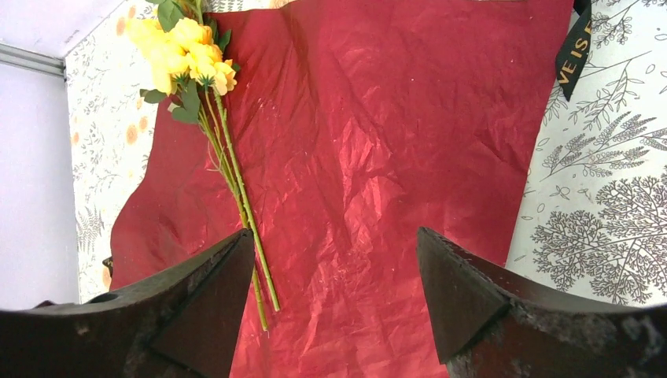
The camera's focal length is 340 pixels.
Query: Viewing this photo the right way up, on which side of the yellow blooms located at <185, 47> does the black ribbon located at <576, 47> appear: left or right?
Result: Right.
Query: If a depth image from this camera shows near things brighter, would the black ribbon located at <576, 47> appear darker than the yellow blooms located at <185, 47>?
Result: No.
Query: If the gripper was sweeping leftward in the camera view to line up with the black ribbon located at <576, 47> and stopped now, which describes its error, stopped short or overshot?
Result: Overshot.
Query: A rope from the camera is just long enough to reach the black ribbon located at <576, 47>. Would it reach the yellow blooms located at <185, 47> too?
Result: No.
